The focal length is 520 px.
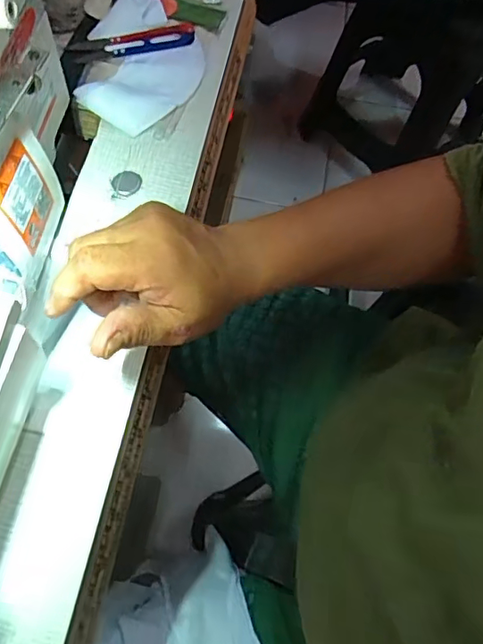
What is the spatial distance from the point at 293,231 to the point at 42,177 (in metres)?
0.176

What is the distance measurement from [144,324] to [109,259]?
0.138ft

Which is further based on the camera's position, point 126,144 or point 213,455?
point 213,455

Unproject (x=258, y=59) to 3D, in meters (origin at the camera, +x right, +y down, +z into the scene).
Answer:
(0.046, -0.747, 1.406)

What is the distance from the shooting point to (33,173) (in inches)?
12.03

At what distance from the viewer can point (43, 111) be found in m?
0.363

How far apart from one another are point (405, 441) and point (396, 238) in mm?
135

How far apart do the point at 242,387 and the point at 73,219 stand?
25.7 cm

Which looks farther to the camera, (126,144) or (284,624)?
(284,624)

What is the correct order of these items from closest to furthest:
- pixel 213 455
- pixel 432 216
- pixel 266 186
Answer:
pixel 432 216, pixel 213 455, pixel 266 186

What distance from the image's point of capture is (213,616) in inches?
19.25

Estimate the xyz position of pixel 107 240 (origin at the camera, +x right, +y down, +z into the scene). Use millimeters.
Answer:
(-80, -50, 302)

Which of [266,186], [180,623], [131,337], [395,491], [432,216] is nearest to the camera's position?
[131,337]

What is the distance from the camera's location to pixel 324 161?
1.385m

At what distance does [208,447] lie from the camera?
3.507ft

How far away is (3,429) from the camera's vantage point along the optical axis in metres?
0.315

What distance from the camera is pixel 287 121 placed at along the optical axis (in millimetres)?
1661

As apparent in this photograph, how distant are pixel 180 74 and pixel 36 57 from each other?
0.177 metres

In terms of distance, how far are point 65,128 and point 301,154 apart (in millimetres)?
1010

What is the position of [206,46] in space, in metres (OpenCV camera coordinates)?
(-0.032, -0.255, 0.453)

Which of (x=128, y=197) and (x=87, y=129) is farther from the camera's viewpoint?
(x=87, y=129)

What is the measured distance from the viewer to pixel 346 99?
1.456 meters

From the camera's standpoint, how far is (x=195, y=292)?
1.039 ft
